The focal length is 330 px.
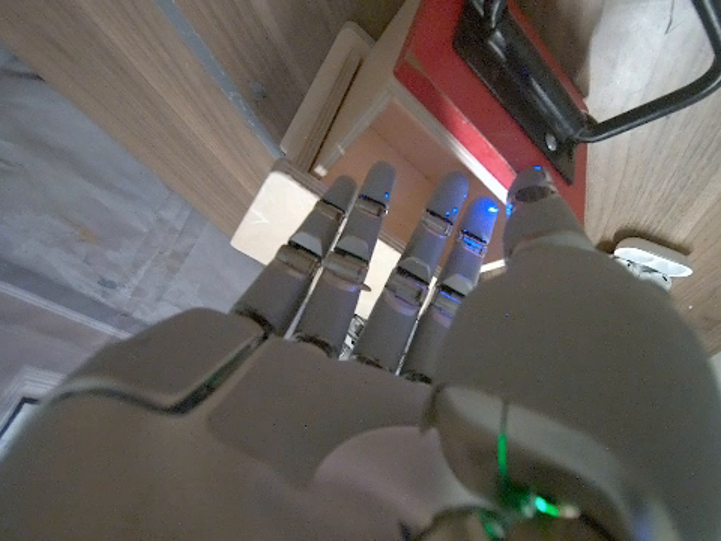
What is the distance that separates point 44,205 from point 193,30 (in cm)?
28.9

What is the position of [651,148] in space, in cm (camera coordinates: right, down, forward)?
(18.1, -7.0, 19.6)

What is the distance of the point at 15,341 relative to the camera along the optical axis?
39.3 cm

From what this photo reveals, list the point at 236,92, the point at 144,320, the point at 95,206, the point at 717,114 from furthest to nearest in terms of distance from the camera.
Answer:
1. the point at 144,320
2. the point at 95,206
3. the point at 236,92
4. the point at 717,114

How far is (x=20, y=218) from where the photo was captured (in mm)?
391

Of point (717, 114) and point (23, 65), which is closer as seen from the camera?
point (717, 114)

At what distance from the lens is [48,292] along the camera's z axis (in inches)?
16.31

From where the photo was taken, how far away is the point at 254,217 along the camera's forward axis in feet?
0.755

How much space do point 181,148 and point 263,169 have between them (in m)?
0.109

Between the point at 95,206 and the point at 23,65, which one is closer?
the point at 23,65

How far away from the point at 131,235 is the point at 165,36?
292mm

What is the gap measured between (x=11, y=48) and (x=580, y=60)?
0.517 meters

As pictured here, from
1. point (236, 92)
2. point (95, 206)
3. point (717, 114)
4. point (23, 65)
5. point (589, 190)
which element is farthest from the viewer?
point (95, 206)

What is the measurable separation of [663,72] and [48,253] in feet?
1.880

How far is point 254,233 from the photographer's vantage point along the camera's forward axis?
0.253 meters

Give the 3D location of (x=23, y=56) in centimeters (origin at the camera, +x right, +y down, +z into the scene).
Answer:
(-34.1, -20.1, 37.6)

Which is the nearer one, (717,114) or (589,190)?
(717,114)

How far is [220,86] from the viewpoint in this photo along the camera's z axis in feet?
0.990

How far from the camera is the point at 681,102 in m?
0.136

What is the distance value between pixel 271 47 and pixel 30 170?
334 millimetres

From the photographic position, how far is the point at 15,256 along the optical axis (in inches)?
15.34

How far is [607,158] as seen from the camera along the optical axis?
0.698 feet

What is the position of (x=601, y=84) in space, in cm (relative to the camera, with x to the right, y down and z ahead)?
(13.5, -9.6, 18.0)
